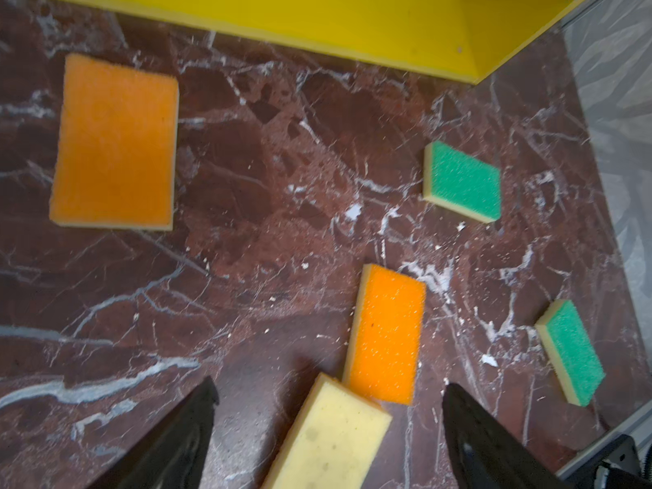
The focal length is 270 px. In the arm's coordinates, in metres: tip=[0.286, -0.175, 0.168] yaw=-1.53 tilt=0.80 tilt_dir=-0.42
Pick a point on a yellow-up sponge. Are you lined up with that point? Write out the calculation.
Yellow-up sponge: pixel (327, 439)
Going straight down, the gripper lands at: (252, 347)
Error right in the image ~ 0.055 m
Error up in the image ~ -0.062 m
Image right, in the arm's axes = (cos(yaw), sin(yaw)) = (cos(-1.53), sin(-1.53)) = (0.041, -0.999)
Image up, in the arm's axes = (-sin(yaw), cos(yaw)) = (0.999, 0.041)
Move = error right * image right + error up * image up = 0.055 * (0.041, -0.999) + (-0.062) * (0.999, 0.041) = (-0.060, -0.057) m
Target = tip + move = (0.286, -0.175) + (-0.060, -0.057) = (0.226, -0.232) m
Distance to move = sqrt((-0.060)**2 + (-0.057)**2) = 0.083 m
Lined up (within 0.02 m)? 0.083 >= 0.02, so no
